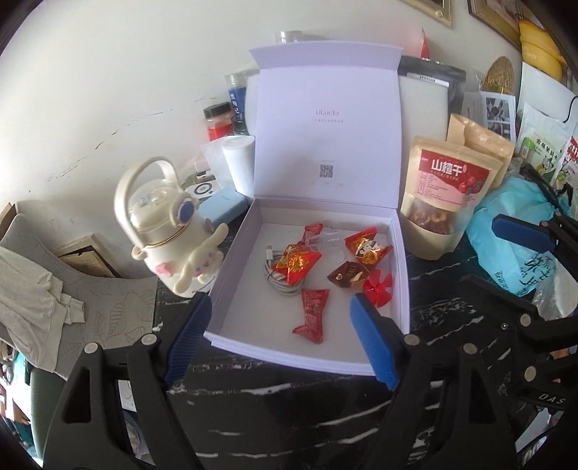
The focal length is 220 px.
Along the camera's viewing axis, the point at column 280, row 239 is 14.0 in out.
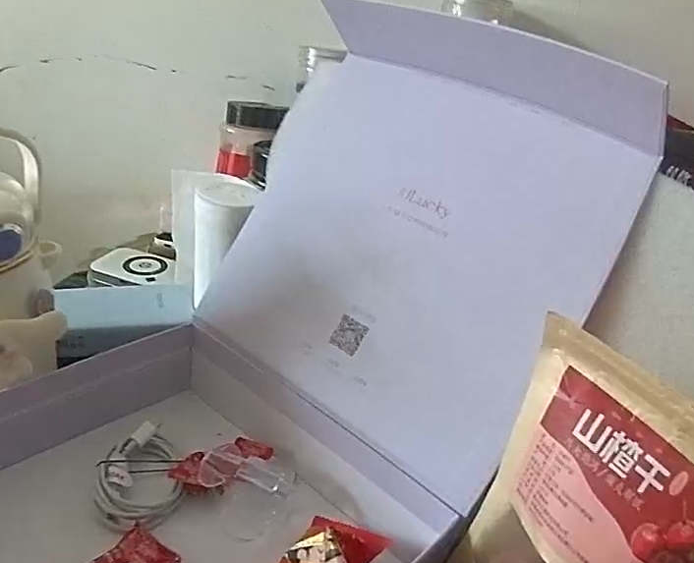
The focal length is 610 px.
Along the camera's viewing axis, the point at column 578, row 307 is 11.6 in out.
